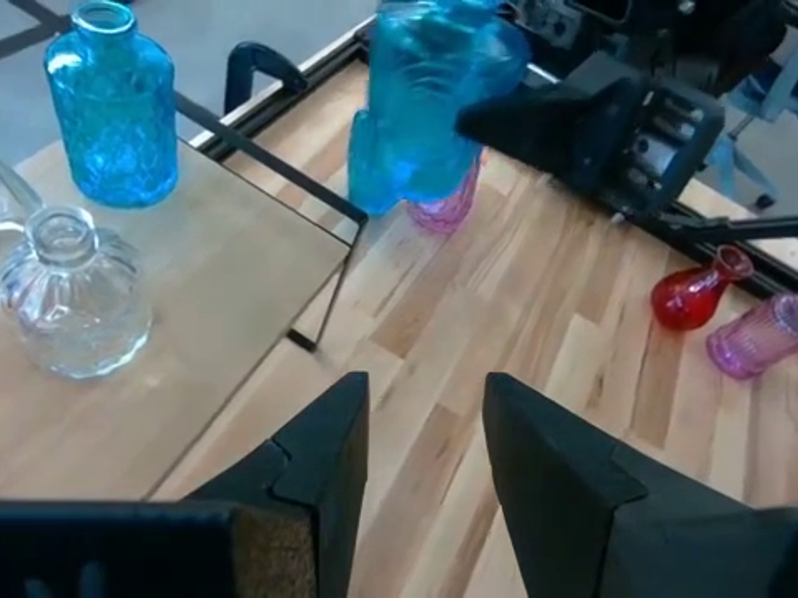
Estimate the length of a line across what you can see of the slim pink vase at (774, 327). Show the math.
Real size ≈ 6.0 cm
Edges: (761, 305), (791, 355)
Size in the image = √((791 - 761)² + (355 - 305)²) = 58 px
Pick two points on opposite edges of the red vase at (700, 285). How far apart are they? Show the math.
Real size ≈ 5.1 cm
Edges: (692, 270), (715, 310)
Size in the image = √((715 - 692)² + (310 - 270)²) = 46 px
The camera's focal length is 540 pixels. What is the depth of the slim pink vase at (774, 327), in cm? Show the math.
Depth = focal length · real size / size in the image = 540 · 6.0 / 58 = 55.9 cm
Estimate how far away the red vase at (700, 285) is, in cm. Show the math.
Depth = focal length · real size / size in the image = 540 · 5.1 / 46 = 59.9 cm
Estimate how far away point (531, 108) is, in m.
0.235
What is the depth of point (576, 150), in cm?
25.9
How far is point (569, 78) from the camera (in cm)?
24.0
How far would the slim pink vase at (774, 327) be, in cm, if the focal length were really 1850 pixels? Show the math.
Depth = focal length · real size / size in the image = 1850 · 6.0 / 58 = 191.4 cm
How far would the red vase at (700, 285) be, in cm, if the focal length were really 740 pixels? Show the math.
Depth = focal length · real size / size in the image = 740 · 5.1 / 46 = 82.0 cm
